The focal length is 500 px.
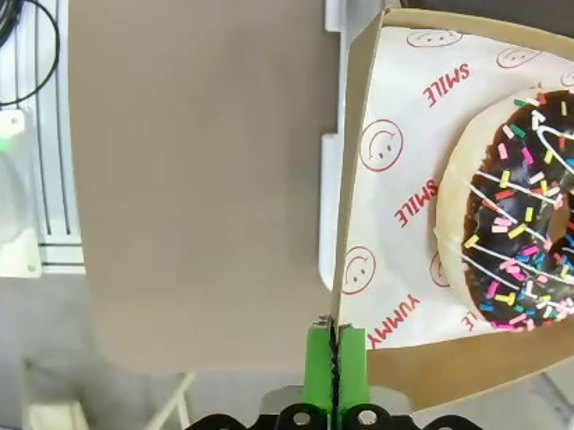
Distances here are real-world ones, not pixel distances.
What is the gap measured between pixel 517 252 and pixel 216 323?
1.449ft

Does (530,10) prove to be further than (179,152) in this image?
No

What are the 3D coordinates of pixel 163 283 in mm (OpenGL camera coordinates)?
(-136, -75, -543)

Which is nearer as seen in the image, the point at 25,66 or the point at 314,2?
the point at 314,2

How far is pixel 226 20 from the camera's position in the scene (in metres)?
0.458

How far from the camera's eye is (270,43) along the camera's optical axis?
0.470 m

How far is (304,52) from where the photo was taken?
47.5 cm

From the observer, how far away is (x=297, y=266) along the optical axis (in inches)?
21.66

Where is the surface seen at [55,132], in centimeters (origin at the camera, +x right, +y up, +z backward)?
(-30.7, 10.8, -61.6)

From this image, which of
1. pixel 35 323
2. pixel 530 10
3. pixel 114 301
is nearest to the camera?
pixel 530 10

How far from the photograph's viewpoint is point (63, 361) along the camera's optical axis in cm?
154.4

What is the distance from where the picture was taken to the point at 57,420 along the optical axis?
1400 millimetres

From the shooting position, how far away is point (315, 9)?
1.513ft

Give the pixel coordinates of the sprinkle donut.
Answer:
(546, 206)

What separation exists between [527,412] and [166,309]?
1.785 metres

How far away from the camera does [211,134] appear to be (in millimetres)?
494

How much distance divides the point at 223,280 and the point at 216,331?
0.067 metres

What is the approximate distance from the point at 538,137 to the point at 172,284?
0.448 meters
